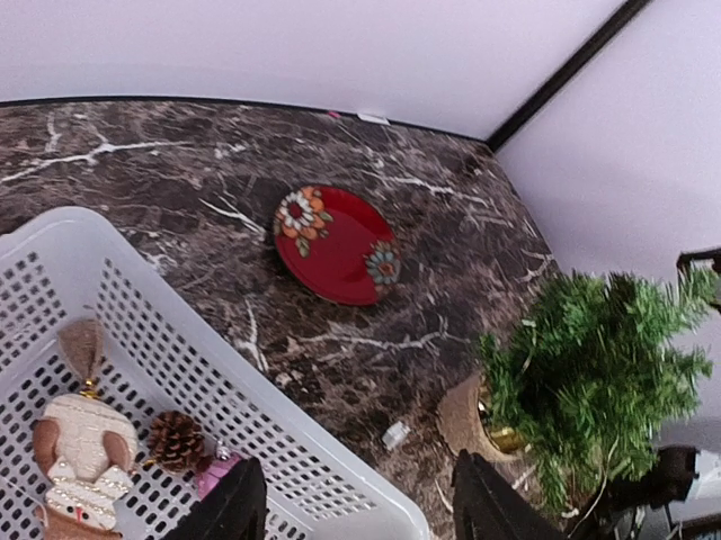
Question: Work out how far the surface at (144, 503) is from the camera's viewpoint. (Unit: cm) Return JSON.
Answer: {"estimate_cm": 22.5}

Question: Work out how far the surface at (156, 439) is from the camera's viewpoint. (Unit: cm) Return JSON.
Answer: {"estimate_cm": 23.1}

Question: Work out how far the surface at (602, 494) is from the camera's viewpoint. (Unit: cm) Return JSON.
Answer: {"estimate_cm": 44.8}

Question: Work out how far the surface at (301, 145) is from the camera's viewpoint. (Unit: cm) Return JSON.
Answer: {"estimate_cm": 50.4}

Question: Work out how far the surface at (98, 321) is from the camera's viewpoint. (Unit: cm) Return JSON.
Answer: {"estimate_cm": 26.3}

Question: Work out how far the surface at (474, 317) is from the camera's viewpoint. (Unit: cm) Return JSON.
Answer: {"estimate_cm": 50.1}

